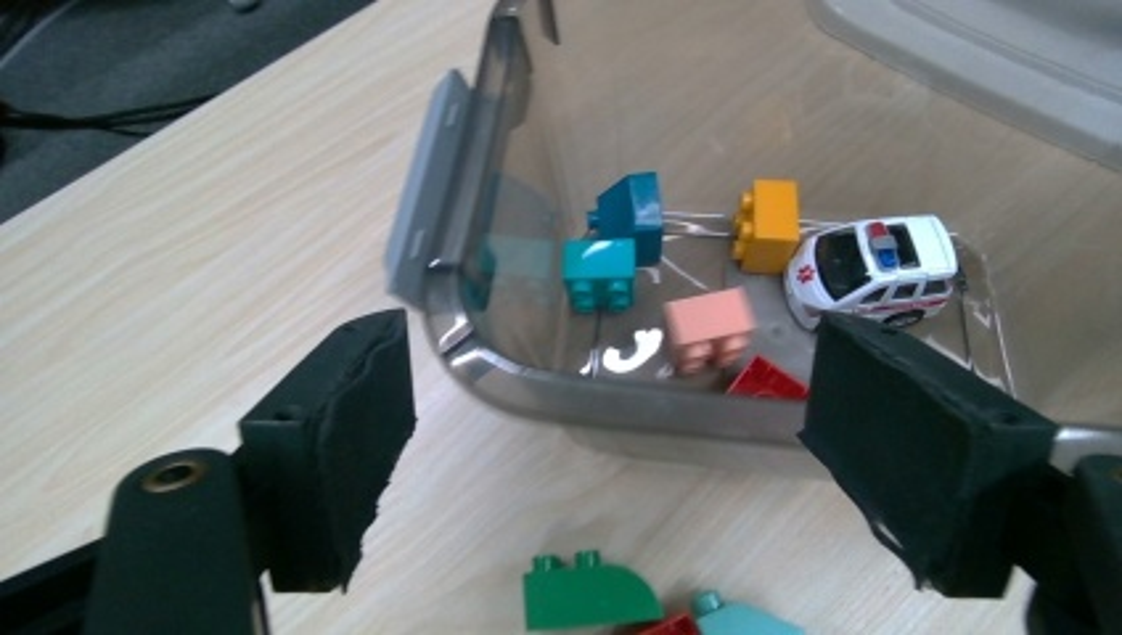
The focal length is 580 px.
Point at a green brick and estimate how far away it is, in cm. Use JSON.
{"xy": [591, 596], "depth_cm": 20.1}
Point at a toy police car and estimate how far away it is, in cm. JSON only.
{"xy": [877, 265], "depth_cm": 23.1}
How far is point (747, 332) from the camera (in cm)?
22.9
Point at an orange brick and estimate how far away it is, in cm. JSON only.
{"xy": [771, 223], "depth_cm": 25.3}
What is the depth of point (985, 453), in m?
0.063
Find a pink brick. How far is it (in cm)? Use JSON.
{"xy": [707, 329], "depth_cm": 22.9}
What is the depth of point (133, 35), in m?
1.410
